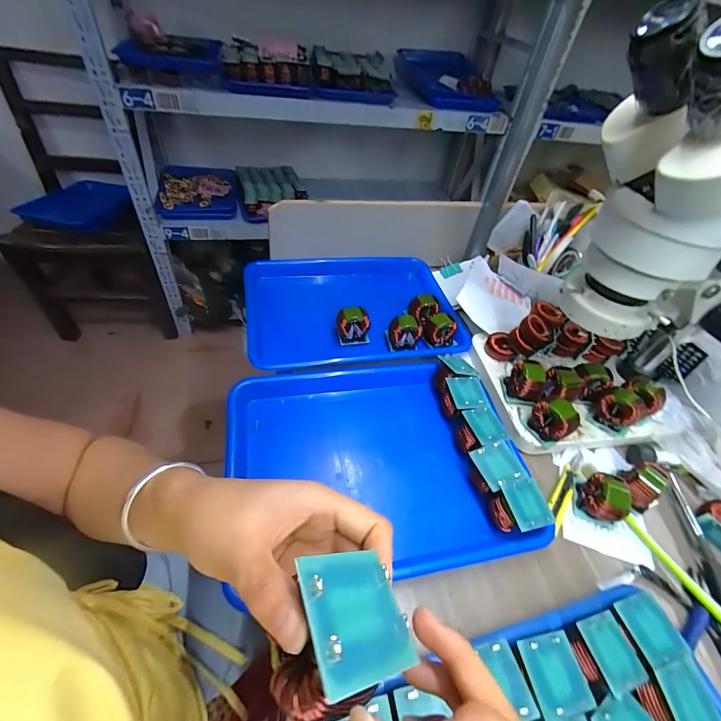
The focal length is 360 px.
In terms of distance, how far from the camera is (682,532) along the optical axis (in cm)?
41.5

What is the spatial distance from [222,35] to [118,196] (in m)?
0.695

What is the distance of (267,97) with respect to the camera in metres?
1.003

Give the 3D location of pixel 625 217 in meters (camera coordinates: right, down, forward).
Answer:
(0.235, -0.127, 0.319)

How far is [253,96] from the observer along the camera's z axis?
99.4 cm

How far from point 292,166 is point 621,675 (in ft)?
5.084

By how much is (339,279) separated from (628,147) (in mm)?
463

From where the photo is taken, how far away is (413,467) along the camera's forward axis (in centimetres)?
43.4

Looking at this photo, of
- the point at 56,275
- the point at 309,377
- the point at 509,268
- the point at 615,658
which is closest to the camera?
the point at 615,658

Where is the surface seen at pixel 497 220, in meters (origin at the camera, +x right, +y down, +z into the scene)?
(0.258, -0.264, 0.677)

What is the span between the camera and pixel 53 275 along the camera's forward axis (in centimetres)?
124.6

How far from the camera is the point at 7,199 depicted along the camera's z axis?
1375 millimetres

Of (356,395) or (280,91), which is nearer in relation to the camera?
(356,395)

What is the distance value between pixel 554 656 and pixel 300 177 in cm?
159.1

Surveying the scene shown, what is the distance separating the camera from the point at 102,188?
4.587 feet

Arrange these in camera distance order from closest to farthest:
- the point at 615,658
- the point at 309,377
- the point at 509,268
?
the point at 615,658 → the point at 309,377 → the point at 509,268

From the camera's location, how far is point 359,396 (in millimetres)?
484

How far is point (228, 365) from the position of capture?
1472 mm

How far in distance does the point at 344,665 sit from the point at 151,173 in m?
1.521

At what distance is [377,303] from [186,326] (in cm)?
109.0

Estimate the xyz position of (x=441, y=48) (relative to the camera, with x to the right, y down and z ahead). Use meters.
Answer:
(0.295, -1.145, 1.319)

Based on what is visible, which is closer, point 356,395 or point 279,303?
point 356,395

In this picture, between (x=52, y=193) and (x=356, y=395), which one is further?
(x=52, y=193)
